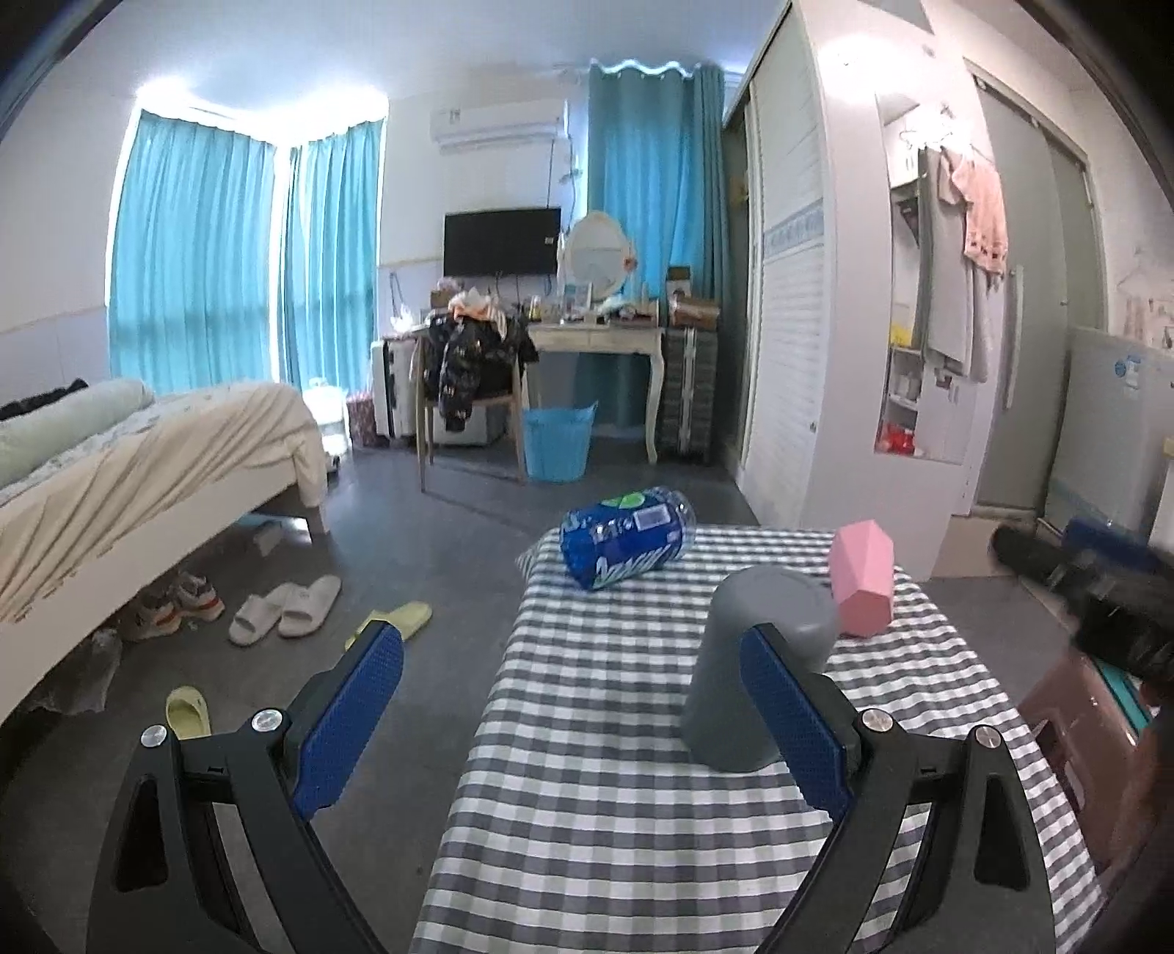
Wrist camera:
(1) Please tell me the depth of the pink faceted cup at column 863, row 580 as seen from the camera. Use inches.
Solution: 11.7in
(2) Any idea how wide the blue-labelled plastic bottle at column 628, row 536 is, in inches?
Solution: 2.8in
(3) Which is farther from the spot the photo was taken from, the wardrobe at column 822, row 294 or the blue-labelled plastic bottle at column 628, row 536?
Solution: The wardrobe
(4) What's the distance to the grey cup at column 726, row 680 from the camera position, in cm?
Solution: 19.5cm
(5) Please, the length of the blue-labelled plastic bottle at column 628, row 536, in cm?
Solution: 12.1cm
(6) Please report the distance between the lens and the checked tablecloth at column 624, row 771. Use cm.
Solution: 21.4cm
